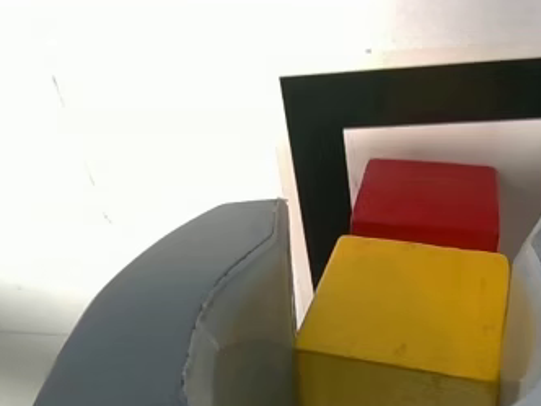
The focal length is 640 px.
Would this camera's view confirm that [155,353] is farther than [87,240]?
No

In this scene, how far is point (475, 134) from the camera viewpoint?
0.194 meters

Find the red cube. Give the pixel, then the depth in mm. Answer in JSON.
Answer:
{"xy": [427, 203], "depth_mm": 179}

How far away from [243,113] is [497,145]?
0.264 feet

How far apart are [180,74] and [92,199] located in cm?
6.6

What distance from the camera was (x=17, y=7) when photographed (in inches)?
8.43

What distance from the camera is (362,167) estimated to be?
209 mm

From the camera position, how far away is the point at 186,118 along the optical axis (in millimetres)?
217

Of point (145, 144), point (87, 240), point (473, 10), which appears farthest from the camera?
point (87, 240)

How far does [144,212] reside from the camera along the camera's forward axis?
241mm

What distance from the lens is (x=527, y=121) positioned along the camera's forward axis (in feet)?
0.617

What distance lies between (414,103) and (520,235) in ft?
0.187

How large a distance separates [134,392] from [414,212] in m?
0.116

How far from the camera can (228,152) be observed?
21.9 cm

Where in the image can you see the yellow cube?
[408, 310]

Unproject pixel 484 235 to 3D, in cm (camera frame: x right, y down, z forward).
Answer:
(5.7, 0.9, 16.6)

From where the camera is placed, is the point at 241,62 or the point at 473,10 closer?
the point at 473,10

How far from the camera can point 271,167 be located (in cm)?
21.8

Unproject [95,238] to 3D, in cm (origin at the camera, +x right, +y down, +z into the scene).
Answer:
(-6.9, 1.5, 25.4)
